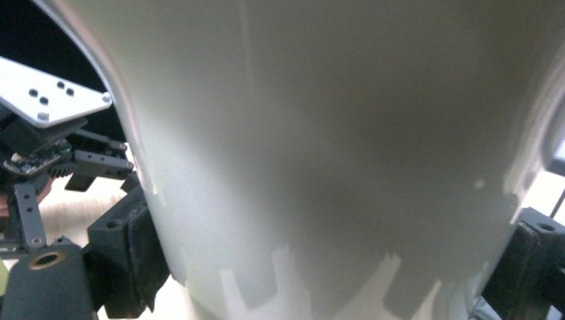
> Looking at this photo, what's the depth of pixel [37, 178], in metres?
That's 0.203 m.
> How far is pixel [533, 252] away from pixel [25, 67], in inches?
I'd say 10.4 in.
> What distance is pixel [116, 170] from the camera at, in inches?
Approximately 10.1 in.
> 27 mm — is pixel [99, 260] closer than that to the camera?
no
